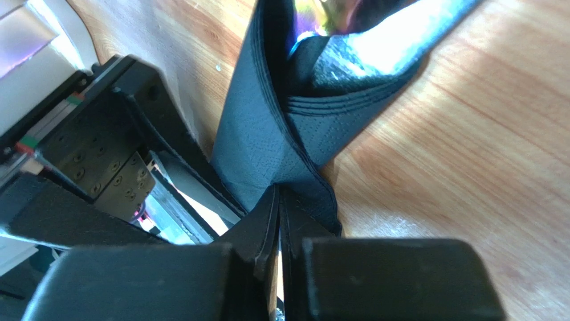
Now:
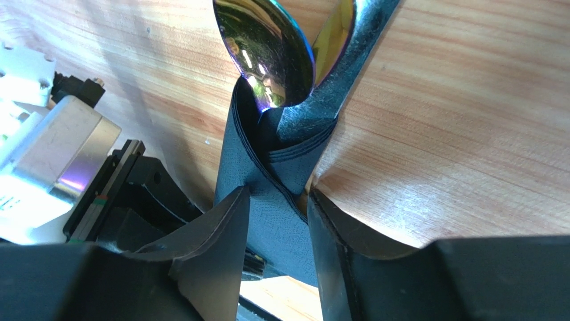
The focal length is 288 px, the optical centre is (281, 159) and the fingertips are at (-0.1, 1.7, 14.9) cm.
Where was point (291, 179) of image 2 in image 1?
[314, 143]
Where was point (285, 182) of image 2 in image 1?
[305, 144]
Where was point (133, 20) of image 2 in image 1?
out of view
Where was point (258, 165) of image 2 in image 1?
[273, 112]
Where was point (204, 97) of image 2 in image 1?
[224, 1]
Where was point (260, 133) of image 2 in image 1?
[292, 67]
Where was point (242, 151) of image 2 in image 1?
[255, 88]
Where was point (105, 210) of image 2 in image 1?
[76, 111]
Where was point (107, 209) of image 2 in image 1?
[78, 111]
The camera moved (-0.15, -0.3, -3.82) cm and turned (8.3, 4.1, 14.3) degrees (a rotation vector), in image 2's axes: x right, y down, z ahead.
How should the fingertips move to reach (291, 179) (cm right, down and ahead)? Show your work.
In image 1: (314, 143)
Lens distortion: small
With the camera's turn undone = (314, 143) rotated by (-8.3, -4.1, -14.3) degrees = (294, 179)
Disparity in x = 294 - 291 = 3 px, too small to triangulate
Estimated depth ≈ 13.8 cm
Right of the camera = (x - centre x) · depth / focal length = (291 - 281) · 13.8 / 288 = 0.5 cm
Down from the camera = (y - centre y) · depth / focal length = (179 - 159) · 13.8 / 288 = 1.0 cm
Offset = (right, down, depth) - fingertips = (0.5, 1.0, 13.8) - (-0.1, 1.7, 14.9) = (0.6, -0.7, -1.1) cm
Between the fingers? maybe
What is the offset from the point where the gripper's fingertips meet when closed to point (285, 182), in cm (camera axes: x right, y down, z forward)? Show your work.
In image 1: (305, 144)
Lens distortion: small
With the camera's turn undone = (305, 144) rotated by (-8.3, -4.1, -14.3) degrees = (285, 182)
Disparity in x = 285 - 285 = 0 px, too small to triangulate
Estimated depth ≈ 14.1 cm
Right of the camera = (x - centre x) · depth / focal length = (285 - 281) · 14.1 / 288 = 0.2 cm
Down from the camera = (y - centre y) · depth / focal length = (182 - 159) · 14.1 / 288 = 1.1 cm
Offset = (right, down, depth) - fingertips = (0.2, 1.1, 14.1) - (-0.1, 1.7, 14.9) = (0.3, -0.6, -0.8) cm
Between the fingers? maybe
